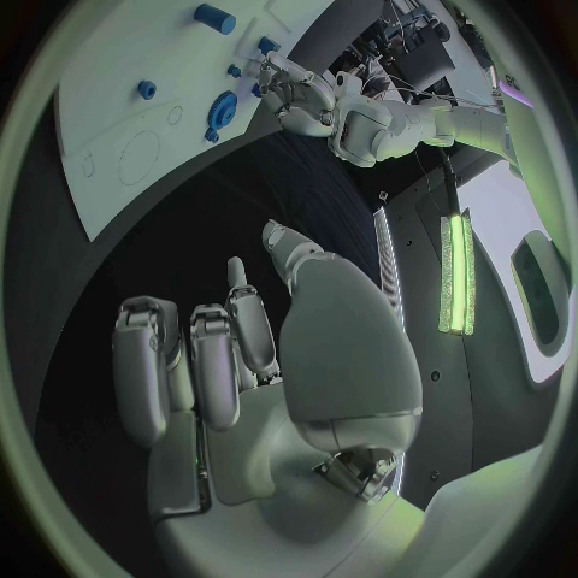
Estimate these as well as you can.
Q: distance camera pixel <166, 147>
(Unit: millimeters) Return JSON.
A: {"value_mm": 157}
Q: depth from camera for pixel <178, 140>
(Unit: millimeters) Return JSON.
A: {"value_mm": 170}
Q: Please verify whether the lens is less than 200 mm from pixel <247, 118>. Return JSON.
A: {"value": false}
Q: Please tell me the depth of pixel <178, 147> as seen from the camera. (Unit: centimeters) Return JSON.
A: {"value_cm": 18.1}
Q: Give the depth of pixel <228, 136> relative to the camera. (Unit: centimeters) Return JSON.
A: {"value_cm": 29.2}
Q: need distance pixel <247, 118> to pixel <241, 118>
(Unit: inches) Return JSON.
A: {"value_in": 1.2}
